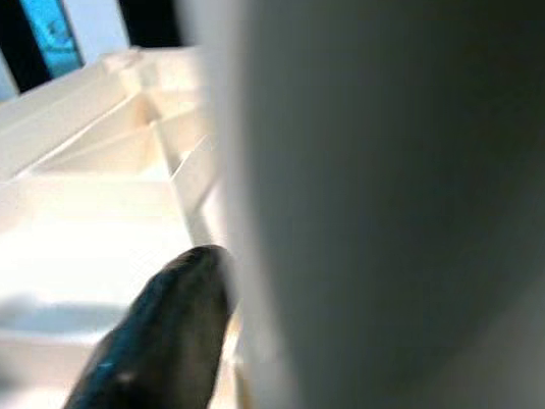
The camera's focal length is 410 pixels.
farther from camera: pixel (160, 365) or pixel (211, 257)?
pixel (211, 257)

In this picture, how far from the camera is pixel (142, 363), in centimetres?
6.3

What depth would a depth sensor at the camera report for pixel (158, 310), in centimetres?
7.1

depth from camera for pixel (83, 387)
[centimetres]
6.4

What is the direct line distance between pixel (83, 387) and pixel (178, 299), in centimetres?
1.9

